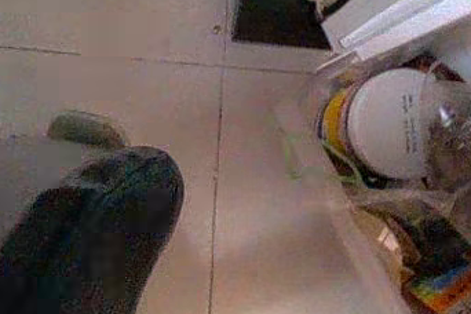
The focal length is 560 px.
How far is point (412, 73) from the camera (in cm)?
39.7
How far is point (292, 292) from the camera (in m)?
0.590
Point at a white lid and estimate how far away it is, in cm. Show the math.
Location: (386, 130)
Opposite edges: (385, 175), (388, 72)
Span in pixels = sqrt((388 - 385)**2 + (175 - 72)**2) = 103 px
True span ~ 7.4 cm
Distance from the camera = focal length * true span / span in pixels = 560 * 7.4 / 103 = 40.2 cm
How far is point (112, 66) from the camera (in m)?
0.566
